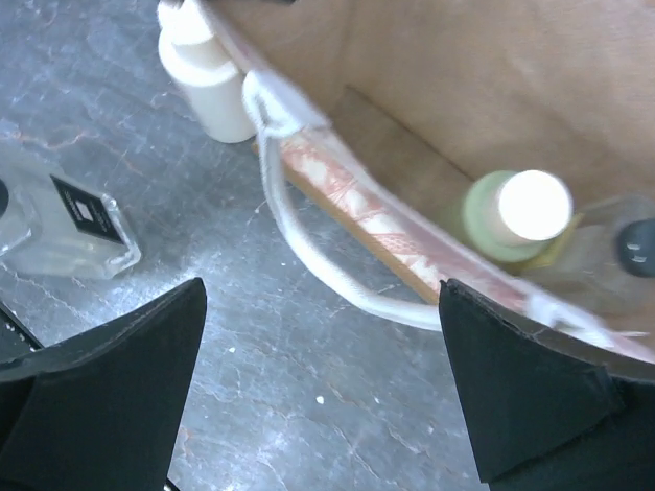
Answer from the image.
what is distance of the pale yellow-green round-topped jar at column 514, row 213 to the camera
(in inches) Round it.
10
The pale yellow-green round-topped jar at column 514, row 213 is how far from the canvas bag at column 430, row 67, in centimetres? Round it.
16
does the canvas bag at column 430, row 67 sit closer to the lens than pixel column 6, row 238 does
no
